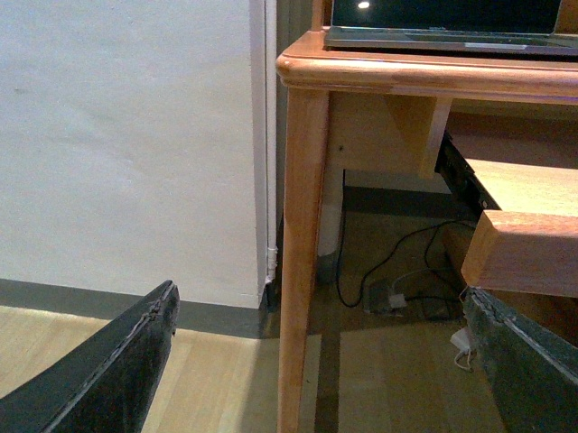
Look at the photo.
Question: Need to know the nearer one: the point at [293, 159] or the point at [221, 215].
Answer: point at [293, 159]

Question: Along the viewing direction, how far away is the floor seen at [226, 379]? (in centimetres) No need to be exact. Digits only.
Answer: 87

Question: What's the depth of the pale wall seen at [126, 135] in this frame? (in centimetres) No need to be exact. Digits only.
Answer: 69

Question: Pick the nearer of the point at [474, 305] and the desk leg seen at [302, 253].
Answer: point at [474, 305]

